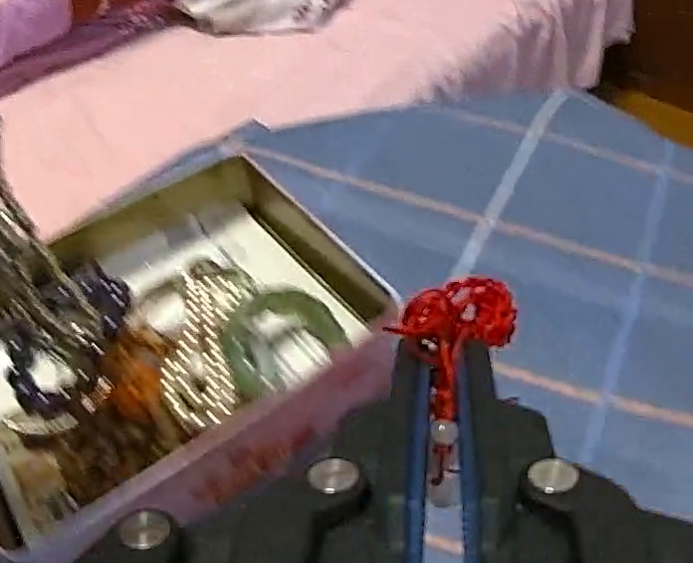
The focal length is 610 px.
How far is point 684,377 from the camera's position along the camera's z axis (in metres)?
0.26

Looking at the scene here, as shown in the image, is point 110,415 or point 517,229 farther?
point 517,229

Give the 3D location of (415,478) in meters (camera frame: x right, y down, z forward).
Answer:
(0.009, 0.029, 0.086)

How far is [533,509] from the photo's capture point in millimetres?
77

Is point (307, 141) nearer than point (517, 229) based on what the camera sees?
No

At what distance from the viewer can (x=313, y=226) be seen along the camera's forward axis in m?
0.30

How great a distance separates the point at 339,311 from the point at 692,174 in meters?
0.24

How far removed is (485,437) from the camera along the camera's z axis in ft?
0.30

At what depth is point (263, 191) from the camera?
332 millimetres

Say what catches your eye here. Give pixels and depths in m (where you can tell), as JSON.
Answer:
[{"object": "strand", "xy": [17, 250]}, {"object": "small pale pendant", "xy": [445, 444]}, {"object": "red knotted cord", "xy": [467, 310]}, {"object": "green bangle", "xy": [276, 320]}, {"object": "open metal tin", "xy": [175, 348], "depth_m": 0.250}]

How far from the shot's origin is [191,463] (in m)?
0.21

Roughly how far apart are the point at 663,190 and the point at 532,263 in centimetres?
11.0

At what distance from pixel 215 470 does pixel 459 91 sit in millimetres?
734

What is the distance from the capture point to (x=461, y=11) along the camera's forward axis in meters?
0.91

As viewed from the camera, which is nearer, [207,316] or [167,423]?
[167,423]

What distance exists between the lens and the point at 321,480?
8.2cm

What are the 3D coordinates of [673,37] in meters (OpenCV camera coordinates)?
(0.823, -0.610, 1.298)

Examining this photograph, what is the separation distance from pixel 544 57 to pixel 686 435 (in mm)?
929
